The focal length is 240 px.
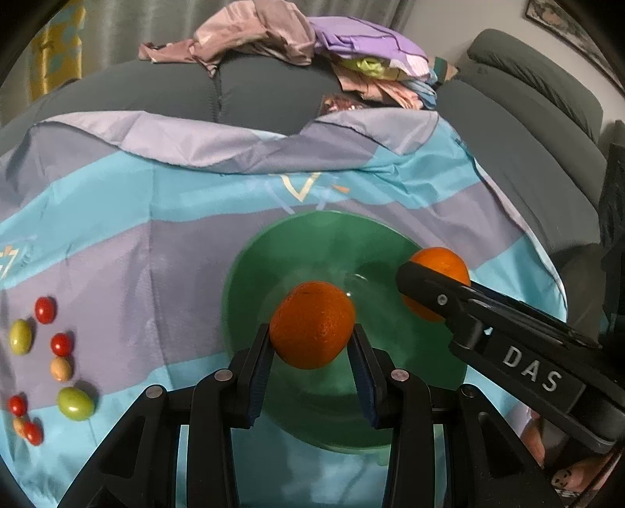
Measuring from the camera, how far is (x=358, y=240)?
0.795 ft

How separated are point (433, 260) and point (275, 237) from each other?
0.128 meters

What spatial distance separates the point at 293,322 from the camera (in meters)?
0.094

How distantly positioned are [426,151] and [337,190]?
0.286 metres

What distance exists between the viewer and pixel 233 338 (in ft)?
0.456

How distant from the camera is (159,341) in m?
0.159

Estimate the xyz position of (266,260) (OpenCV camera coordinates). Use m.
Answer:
(-0.038, -0.007, 0.204)

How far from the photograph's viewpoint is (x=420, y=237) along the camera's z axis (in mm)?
368

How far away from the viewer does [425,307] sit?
0.117 m

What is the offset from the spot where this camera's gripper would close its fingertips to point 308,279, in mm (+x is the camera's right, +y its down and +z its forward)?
(-3, -23, 121)

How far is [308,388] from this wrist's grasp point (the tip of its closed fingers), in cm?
9.4

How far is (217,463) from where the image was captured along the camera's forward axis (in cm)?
4.0

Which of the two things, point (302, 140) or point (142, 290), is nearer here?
point (142, 290)

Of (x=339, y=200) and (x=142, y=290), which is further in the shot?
(x=339, y=200)

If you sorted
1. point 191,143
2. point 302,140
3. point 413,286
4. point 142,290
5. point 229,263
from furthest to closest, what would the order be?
point 302,140, point 191,143, point 229,263, point 142,290, point 413,286

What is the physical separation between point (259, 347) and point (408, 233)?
1.100 feet

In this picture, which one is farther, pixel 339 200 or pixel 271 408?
pixel 339 200

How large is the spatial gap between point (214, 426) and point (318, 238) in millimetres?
199

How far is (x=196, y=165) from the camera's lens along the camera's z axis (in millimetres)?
317

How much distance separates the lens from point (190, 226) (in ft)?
0.816

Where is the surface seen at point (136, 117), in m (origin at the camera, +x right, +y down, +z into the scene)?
(-0.303, -0.261, 0.270)

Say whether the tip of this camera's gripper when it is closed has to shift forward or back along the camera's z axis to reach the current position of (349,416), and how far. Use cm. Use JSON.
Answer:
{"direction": "forward", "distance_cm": 4.5}

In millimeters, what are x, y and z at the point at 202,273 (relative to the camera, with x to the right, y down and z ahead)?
(-108, 6, 220)

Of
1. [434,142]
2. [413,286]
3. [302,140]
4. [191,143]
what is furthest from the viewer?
[434,142]

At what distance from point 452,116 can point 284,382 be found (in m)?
0.685

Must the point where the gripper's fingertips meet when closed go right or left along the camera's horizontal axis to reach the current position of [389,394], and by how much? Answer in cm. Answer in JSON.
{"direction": "right", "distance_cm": 2.7}

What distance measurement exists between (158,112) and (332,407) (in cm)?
51.3
